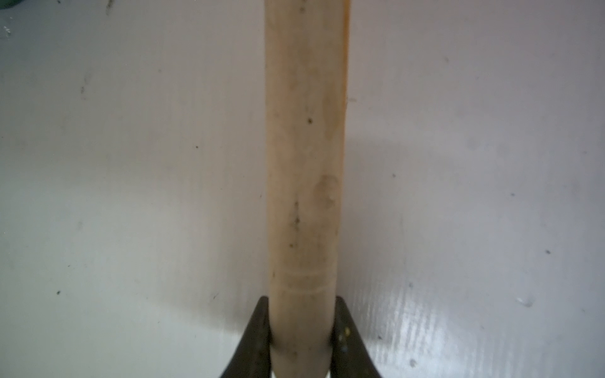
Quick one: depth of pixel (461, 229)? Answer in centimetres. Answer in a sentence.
Pixel (461, 229) sits 8.6 centimetres from the camera.
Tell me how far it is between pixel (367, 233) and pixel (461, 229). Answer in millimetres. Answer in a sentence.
The 3D distance between pixel (367, 233) and pixel (461, 229) comes to 37 millimetres.
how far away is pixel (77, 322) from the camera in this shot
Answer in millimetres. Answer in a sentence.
The camera sees pixel (77, 322) at a depth of 113 millimetres.
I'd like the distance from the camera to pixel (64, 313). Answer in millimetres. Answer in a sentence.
The depth of pixel (64, 313) is 114 millimetres.
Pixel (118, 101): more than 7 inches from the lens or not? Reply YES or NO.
NO.
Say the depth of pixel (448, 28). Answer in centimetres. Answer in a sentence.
The distance from the camera to pixel (448, 28) is 8.2 centimetres.
